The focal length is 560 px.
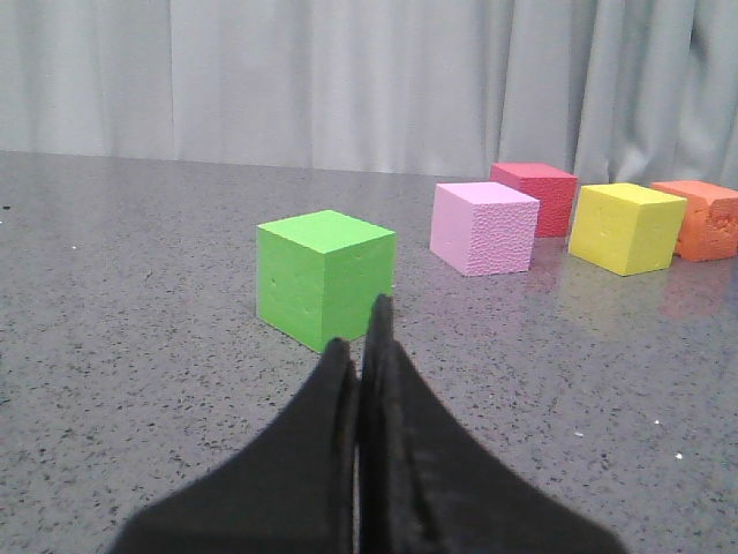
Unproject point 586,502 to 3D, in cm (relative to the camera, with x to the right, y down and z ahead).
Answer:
(8.7, 10.1, 22.8)

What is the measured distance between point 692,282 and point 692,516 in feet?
0.944

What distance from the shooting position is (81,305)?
0.361 metres

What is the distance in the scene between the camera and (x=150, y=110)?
29.79 inches

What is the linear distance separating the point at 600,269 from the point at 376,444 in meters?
0.438

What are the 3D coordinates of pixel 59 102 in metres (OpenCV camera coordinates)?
(-0.411, -0.197, 0.754)

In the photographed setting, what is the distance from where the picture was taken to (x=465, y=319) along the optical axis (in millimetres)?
375

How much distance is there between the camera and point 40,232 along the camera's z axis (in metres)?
0.481

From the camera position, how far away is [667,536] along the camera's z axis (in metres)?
0.214

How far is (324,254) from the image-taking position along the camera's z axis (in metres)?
0.301

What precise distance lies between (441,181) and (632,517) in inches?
22.72

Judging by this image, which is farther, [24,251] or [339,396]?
[24,251]

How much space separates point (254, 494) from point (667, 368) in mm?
332

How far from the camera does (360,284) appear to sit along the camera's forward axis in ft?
1.077

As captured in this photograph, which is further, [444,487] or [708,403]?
[708,403]

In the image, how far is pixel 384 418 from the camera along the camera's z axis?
0.085 metres

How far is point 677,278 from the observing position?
472 millimetres

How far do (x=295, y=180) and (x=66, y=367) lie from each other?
17.88 inches

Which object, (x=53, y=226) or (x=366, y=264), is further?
(x=53, y=226)

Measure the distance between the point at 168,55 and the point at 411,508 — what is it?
0.773 m

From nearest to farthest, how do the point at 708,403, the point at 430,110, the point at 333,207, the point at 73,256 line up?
the point at 708,403 < the point at 73,256 < the point at 333,207 < the point at 430,110

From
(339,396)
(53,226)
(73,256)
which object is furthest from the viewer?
(53,226)

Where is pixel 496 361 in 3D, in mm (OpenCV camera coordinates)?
(73, 63, 326)
